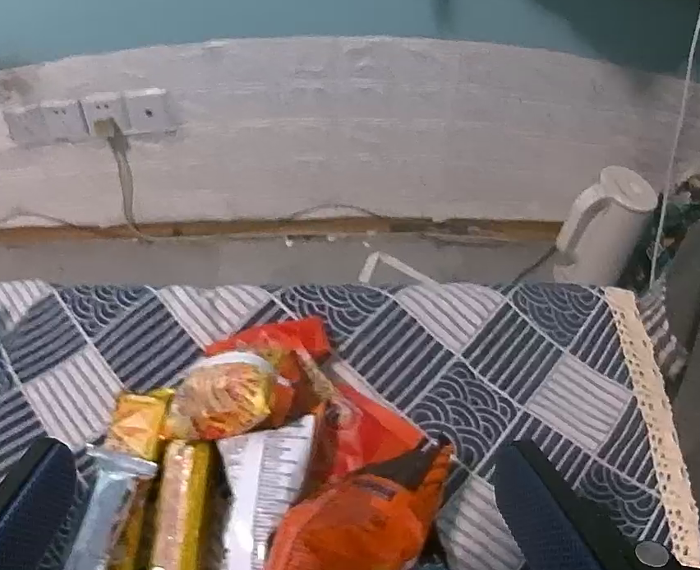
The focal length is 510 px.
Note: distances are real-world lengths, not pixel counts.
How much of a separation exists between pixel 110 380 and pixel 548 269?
89.7 cm

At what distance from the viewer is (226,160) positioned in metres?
0.90

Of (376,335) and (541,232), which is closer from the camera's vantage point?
(376,335)

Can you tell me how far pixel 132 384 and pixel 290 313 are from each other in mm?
145

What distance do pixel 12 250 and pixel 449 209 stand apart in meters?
0.97

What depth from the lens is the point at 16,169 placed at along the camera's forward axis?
857 mm

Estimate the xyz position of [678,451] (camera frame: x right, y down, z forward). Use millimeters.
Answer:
(284, 135, 348)

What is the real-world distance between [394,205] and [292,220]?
0.682ft

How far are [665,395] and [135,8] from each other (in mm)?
855

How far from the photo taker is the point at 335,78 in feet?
2.58

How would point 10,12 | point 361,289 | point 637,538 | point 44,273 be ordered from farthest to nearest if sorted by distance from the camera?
point 44,273, point 10,12, point 361,289, point 637,538

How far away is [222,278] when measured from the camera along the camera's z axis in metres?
0.96

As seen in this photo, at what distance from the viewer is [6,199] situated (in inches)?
35.83

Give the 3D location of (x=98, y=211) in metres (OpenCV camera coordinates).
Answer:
(-0.524, -0.159, 0.963)

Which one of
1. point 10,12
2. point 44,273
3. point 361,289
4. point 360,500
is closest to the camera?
point 360,500

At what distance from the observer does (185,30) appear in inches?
27.60

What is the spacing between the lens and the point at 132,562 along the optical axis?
10.55 inches

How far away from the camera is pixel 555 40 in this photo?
73.1 centimetres

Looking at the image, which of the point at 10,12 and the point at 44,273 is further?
the point at 44,273

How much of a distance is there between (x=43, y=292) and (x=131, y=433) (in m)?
0.18

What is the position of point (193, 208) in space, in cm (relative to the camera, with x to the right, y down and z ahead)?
(-31.2, -15.6, 97.8)

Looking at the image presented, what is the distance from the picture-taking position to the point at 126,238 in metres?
1.01

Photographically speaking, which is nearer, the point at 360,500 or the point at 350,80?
the point at 360,500
